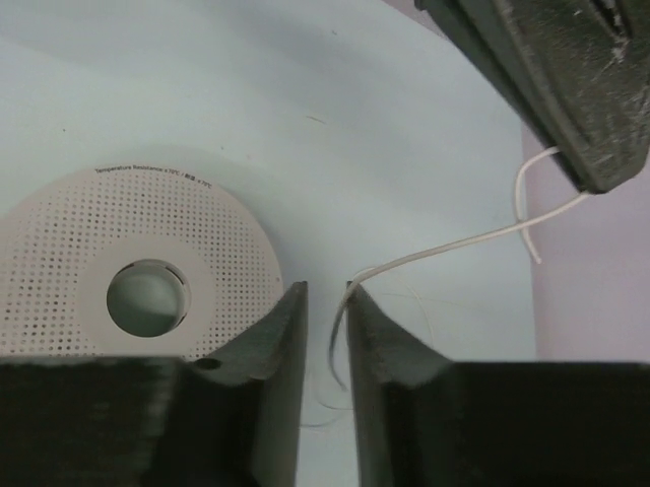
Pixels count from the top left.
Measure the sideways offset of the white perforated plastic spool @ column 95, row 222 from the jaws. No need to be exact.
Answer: 16 cm left
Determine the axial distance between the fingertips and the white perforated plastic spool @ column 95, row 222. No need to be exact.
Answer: Approximately 10 cm
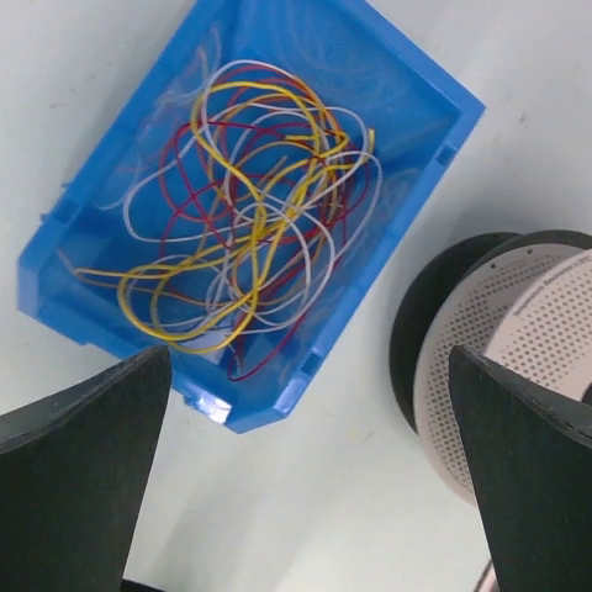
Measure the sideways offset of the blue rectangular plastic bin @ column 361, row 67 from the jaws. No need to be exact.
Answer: 3 cm right
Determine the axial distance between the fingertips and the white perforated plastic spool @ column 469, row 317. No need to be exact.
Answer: Approximately 12 cm
